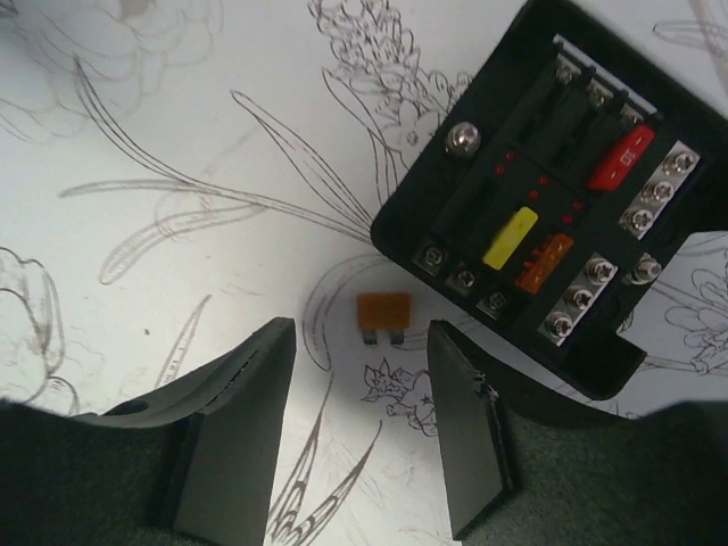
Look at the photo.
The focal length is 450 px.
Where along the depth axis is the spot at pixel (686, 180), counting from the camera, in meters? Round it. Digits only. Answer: 0.13
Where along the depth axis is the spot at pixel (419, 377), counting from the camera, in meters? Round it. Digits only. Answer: 0.16
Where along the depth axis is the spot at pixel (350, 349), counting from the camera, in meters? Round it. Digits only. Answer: 0.16
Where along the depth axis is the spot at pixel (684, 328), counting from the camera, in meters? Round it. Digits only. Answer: 0.16
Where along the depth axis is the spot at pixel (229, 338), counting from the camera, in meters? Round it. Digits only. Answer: 0.16
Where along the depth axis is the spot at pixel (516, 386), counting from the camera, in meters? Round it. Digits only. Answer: 0.09
